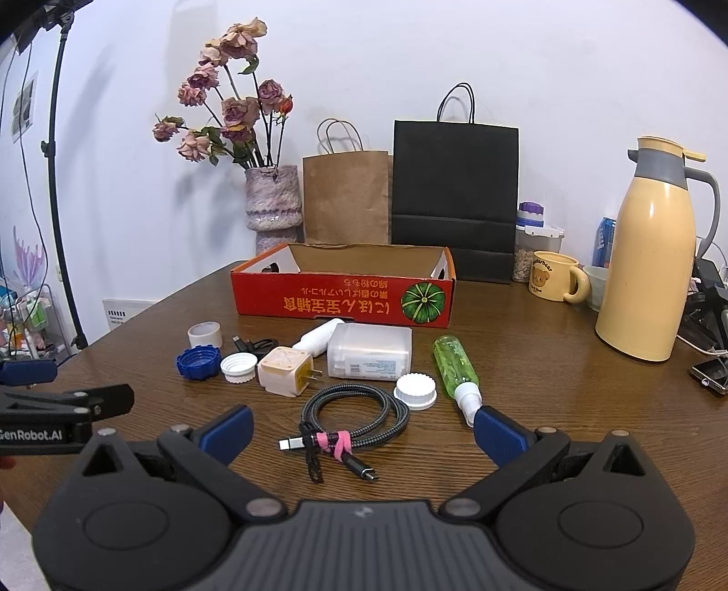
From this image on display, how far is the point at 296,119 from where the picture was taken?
2.307 feet

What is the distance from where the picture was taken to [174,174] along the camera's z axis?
0.821m

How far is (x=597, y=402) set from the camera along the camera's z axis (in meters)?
0.292

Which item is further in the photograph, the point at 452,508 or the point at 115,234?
the point at 115,234

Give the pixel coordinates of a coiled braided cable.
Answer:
[360, 421]

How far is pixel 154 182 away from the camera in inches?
33.19

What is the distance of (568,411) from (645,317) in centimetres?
20.7

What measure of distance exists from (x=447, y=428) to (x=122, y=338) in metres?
0.486

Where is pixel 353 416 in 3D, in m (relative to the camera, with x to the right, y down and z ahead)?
(-0.011, 0.078, 0.293)

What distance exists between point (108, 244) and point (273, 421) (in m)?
1.195

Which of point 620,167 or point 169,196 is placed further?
point 169,196

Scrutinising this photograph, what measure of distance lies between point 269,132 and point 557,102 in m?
0.655

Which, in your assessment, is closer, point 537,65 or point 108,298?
point 537,65

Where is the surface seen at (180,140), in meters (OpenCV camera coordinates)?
(-0.547, -0.555, 0.773)

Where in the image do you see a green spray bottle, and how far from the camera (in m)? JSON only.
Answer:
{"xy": [455, 366], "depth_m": 0.317}

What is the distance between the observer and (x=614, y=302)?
38.5 cm

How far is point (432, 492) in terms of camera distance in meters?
0.214

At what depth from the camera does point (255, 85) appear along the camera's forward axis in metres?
0.654

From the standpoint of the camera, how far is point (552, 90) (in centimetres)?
54.5
